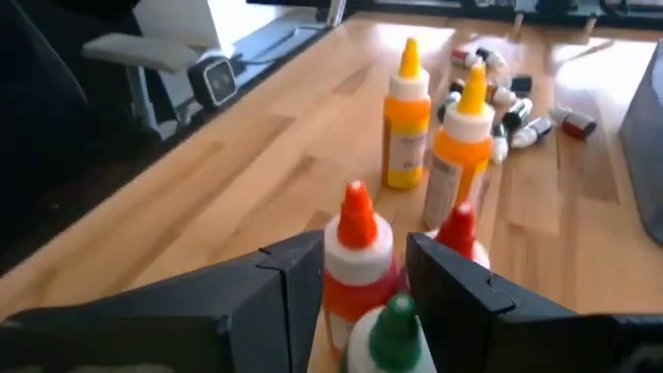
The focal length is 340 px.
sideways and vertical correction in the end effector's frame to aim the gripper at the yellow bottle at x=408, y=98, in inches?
right 1.5 inches and up 1.2 inches
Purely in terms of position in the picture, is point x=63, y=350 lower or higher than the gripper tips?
lower
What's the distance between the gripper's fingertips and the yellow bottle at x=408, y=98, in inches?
about 6.0 inches
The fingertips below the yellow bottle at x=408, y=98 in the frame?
yes
